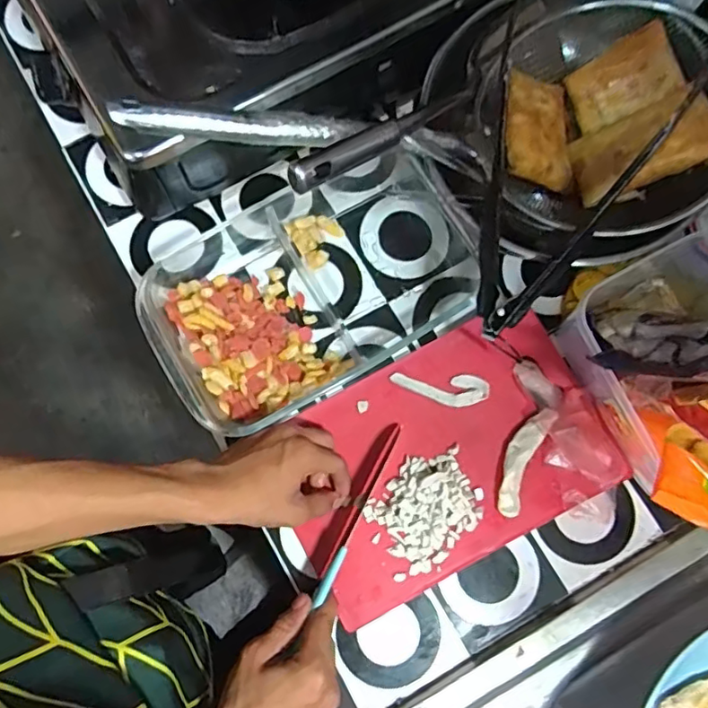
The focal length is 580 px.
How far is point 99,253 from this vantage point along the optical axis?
142.7 centimetres

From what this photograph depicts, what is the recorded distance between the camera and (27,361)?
138.4cm

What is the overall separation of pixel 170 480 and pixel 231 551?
0.94 meters

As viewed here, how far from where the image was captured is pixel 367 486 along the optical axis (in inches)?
19.41

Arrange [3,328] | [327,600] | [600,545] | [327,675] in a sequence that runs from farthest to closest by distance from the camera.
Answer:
[3,328]
[600,545]
[327,600]
[327,675]

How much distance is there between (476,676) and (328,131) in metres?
0.44

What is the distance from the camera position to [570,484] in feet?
1.60

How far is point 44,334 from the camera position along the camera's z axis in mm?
1397

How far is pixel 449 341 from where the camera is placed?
0.52 m

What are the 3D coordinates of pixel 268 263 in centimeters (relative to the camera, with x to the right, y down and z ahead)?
(-8.1, -8.4, 54.9)

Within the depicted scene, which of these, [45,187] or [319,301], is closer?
[319,301]

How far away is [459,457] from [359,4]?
14.89 inches

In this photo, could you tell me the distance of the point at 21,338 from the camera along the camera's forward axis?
1.40 meters

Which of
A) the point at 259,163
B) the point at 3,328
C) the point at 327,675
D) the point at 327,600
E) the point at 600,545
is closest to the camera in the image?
the point at 327,675

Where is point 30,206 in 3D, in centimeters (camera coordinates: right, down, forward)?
(-82.6, -37.3, 148.0)

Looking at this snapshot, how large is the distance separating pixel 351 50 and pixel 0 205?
1.36 m

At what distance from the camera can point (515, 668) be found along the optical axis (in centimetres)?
45.1

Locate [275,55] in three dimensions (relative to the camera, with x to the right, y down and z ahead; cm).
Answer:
(-6.3, -23.7, 47.6)

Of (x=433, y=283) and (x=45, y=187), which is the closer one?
(x=433, y=283)

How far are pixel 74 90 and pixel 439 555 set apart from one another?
20.25 inches

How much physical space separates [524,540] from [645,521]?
0.10 meters

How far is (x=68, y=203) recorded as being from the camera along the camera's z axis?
147.6 cm

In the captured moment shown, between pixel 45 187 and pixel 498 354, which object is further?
pixel 45 187
